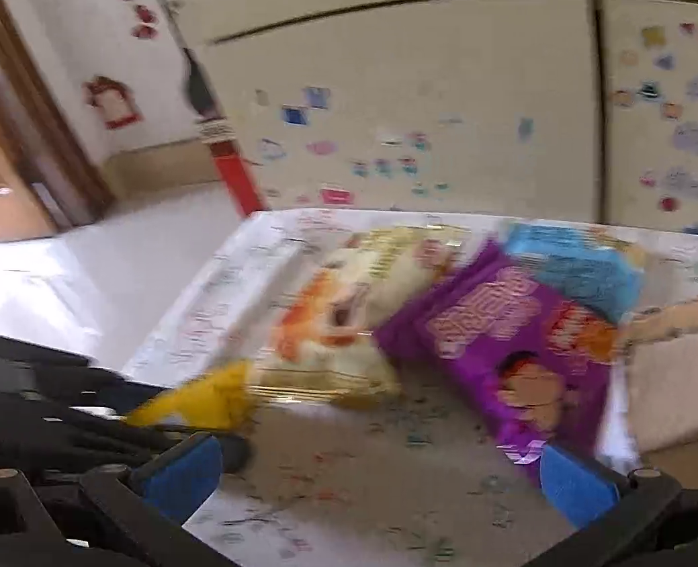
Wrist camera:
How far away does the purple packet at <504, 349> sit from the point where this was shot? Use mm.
201 mm
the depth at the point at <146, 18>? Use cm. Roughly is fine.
90 cm
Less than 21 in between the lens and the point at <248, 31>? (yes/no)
yes
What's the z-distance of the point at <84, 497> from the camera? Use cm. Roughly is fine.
8 cm
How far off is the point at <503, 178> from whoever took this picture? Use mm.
304 mm
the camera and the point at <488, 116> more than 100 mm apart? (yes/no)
yes
